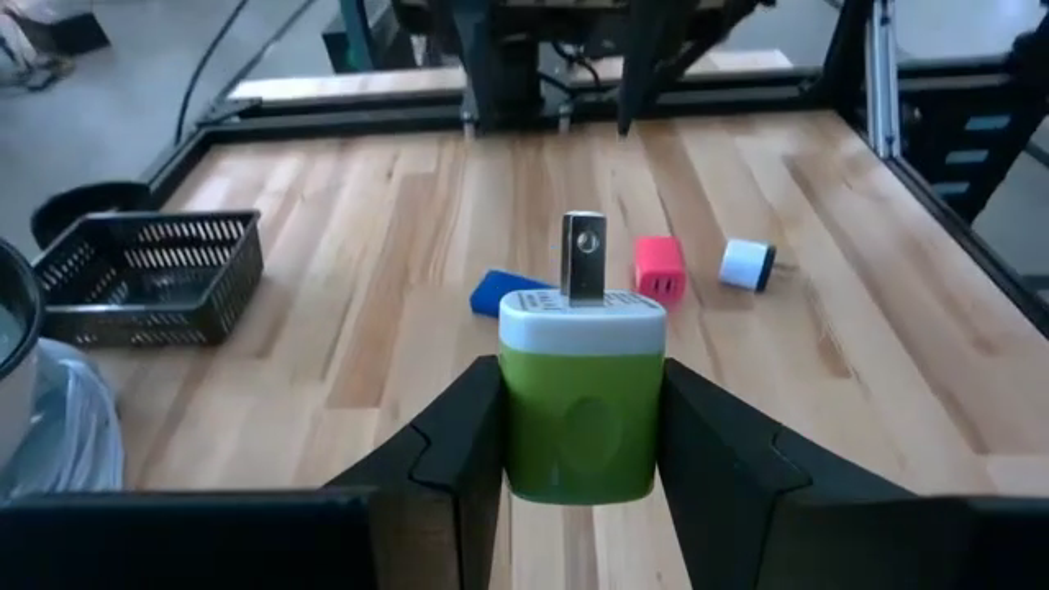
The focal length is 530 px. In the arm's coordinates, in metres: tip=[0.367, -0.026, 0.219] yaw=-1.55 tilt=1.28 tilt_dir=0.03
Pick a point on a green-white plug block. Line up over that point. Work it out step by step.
Green-white plug block: pixel (582, 402)
Spot straight below the gripper: (576, 392)
Error right in the image ~ -0.001 m
Error up in the image ~ -0.017 m
Image right, in the arm's axes = (cos(yaw), sin(yaw)) = (cos(-1.55), sin(-1.55)) = (0.021, -1.000)
Image up, in the arm's axes = (-sin(yaw), cos(yaw)) = (1.000, 0.021)
Move = error right * image right + error up * image up = -0.001 * (0.021, -1.000) + (-0.017) * (1.000, 0.021) = (-0.017, 0.001) m
Target = tip + move = (0.367, -0.026) + (-0.017, 0.001) = (0.350, -0.025) m
Distance to move = sqrt((-0.017)**2 + 0.001**2) = 0.017 m
Lined up to begin with (within 0.02 m)? 0.017 < 0.02, so yes
